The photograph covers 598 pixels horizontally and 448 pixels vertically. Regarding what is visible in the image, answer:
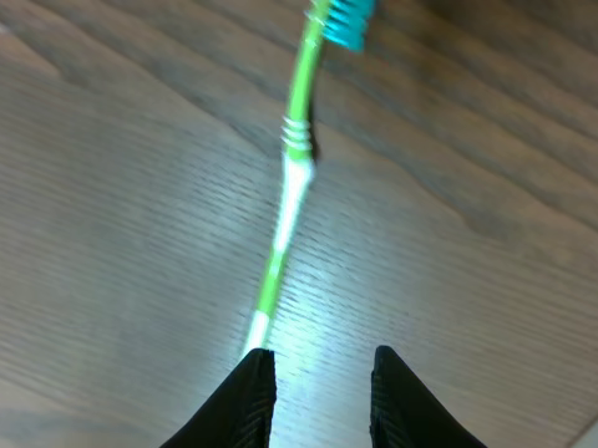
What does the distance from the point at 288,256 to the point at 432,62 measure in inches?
3.62

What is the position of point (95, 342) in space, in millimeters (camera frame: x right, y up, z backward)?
(-103, -60, -207)

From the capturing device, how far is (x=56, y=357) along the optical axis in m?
0.215

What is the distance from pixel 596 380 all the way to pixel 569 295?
2.02 inches

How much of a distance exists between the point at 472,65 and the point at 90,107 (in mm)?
138

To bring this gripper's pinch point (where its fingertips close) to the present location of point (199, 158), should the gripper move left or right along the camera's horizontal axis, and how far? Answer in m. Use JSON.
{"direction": "left", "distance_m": 0.040}

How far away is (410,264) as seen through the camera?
16.6 centimetres

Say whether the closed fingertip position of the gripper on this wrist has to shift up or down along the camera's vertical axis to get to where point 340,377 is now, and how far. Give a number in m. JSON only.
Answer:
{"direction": "down", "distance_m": 0.041}

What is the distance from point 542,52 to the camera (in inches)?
5.01

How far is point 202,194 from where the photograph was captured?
16.4 cm

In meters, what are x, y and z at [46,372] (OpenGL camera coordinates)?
(-0.136, -0.080, -0.221)

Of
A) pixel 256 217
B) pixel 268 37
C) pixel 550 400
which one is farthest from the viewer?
pixel 550 400

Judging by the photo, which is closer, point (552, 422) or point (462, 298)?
point (462, 298)

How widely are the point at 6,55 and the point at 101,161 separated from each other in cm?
4.8

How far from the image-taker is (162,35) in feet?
0.458

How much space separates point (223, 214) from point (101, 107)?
0.198 feet

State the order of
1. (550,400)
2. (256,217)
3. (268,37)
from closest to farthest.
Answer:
(268,37), (256,217), (550,400)

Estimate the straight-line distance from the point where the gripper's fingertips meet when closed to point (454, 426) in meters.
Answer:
0.043

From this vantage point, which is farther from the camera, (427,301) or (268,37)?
(427,301)

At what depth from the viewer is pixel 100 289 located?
191 millimetres

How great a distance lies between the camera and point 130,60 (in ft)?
0.475

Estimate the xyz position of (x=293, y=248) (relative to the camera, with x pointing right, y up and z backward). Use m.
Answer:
(-0.002, -0.010, -0.169)

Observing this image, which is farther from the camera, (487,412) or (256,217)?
(487,412)

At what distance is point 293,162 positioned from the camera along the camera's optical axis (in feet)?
0.485

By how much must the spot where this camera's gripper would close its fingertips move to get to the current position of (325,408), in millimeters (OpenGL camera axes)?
(12, -62, -113)

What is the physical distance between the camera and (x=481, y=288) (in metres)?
0.167

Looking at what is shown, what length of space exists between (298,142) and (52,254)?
0.126 m
